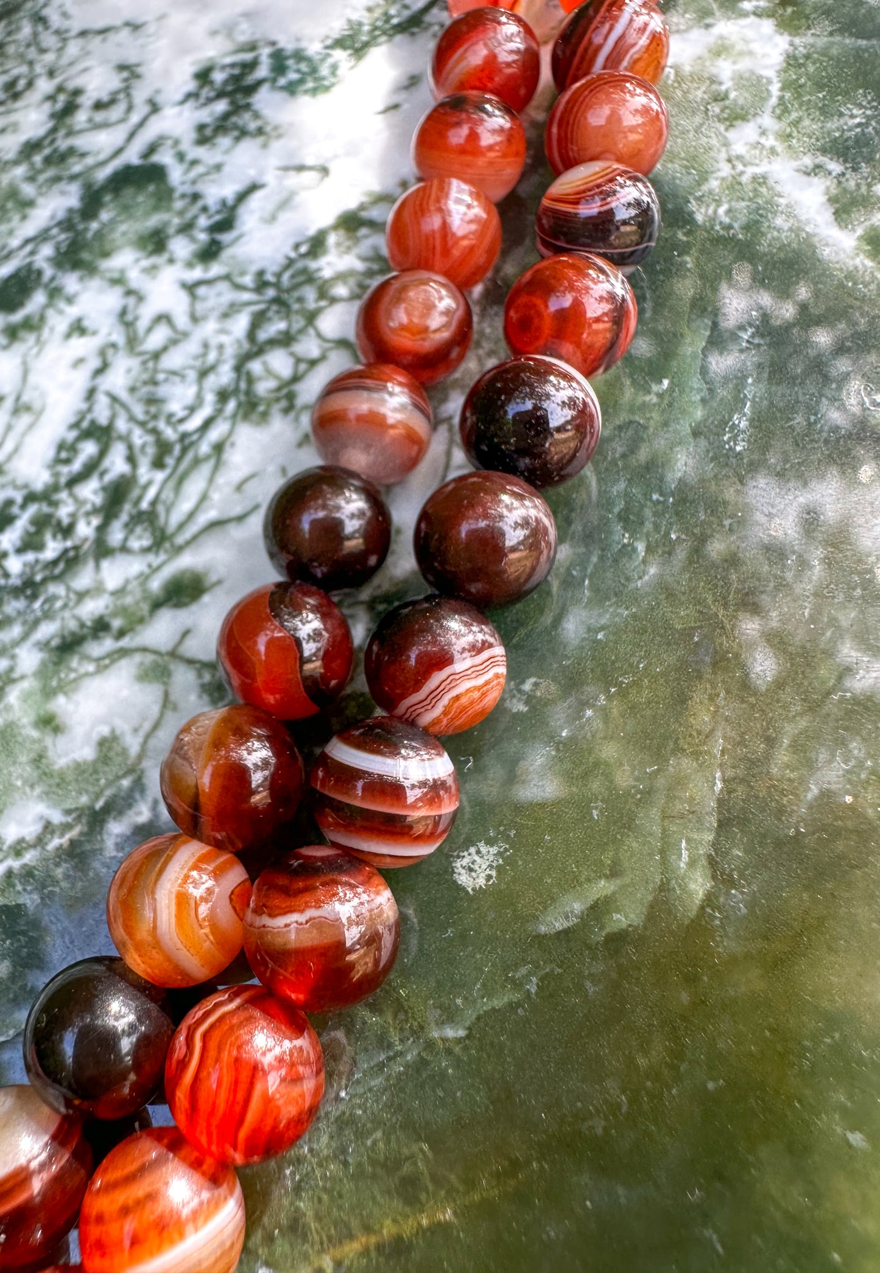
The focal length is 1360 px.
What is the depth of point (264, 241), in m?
0.11
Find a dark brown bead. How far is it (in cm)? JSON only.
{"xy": [327, 529], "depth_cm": 9.5}
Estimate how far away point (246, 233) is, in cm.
11.3
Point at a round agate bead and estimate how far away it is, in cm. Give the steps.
Pixel: (243, 1074)
Edges: (237, 1165), (251, 986)
Size in pixels = √((251 - 237)² + (1165 - 986)²) = 180 px
Real size ≈ 1.1 cm
Distance from the camera = focal length × real size / size in pixels = 1360 × 1.1 / 180 = 8.3 cm
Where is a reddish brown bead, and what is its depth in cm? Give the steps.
Pixel: (321, 930)
Edges: (313, 846), (329, 1011)
Size in pixels = √((329 - 313)² + (1011 - 846)²) = 166 px
Real size ≈ 1.0 cm
Distance from the camera = focal length × real size / size in pixels = 1360 × 1.0 / 166 = 8.2 cm
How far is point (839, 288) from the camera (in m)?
0.11
